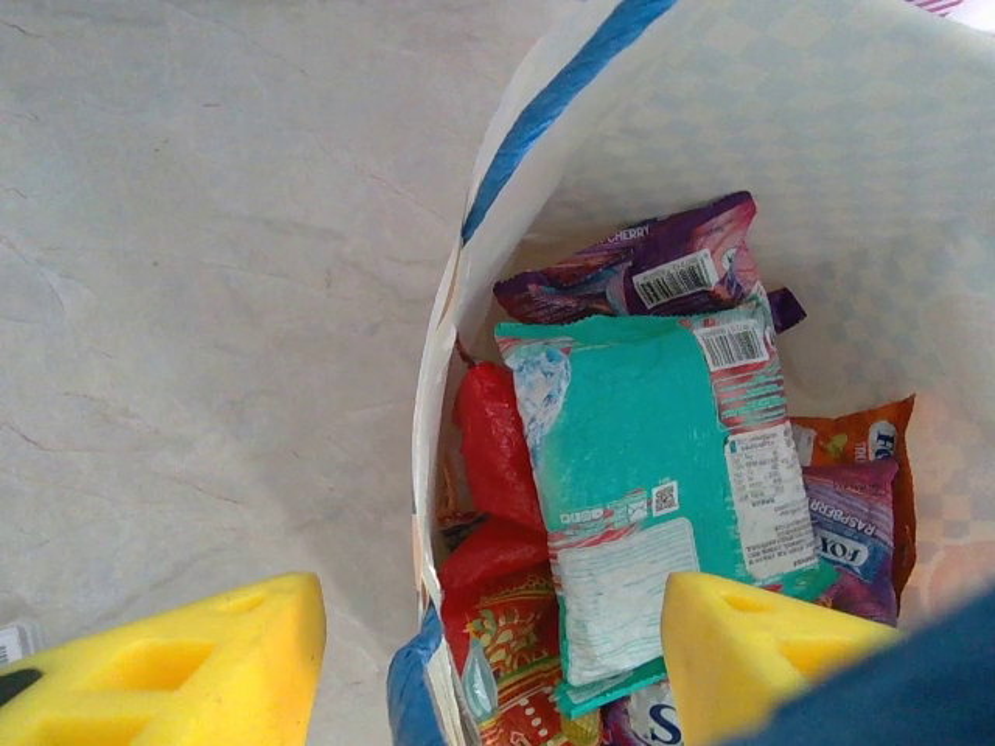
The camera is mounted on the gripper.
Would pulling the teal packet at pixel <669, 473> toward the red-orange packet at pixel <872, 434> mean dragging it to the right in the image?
yes
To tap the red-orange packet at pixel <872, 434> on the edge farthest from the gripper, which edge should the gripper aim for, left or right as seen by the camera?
right
